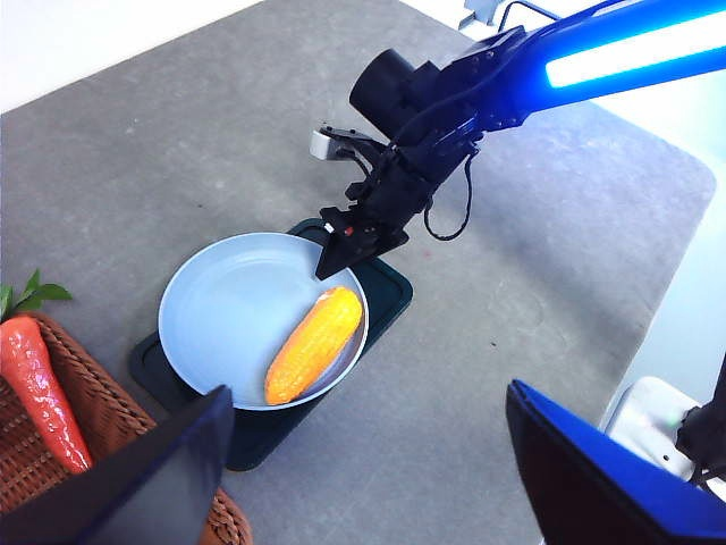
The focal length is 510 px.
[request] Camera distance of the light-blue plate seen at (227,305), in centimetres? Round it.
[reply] Estimated at 54 cm.
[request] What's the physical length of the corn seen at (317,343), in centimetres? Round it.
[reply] About 14 cm, I think.
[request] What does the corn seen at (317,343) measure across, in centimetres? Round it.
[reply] It measures about 5 cm.
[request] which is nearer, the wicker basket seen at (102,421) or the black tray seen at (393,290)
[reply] It's the wicker basket.
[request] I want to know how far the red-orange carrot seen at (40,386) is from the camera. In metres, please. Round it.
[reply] Looks like 0.41 m.
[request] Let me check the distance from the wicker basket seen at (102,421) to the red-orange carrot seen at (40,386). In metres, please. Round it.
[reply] About 0.05 m.
